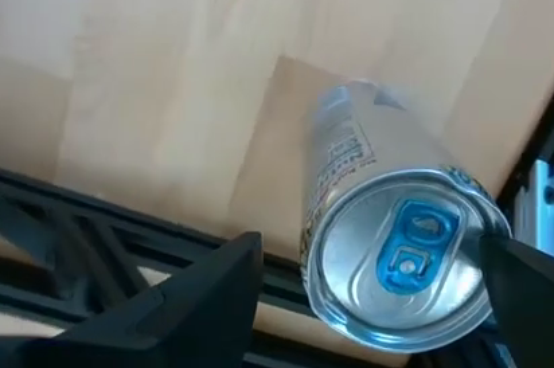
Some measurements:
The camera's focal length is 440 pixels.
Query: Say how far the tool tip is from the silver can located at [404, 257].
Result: The straight-line distance between the gripper tips and the silver can located at [404, 257] is 0.4 in.
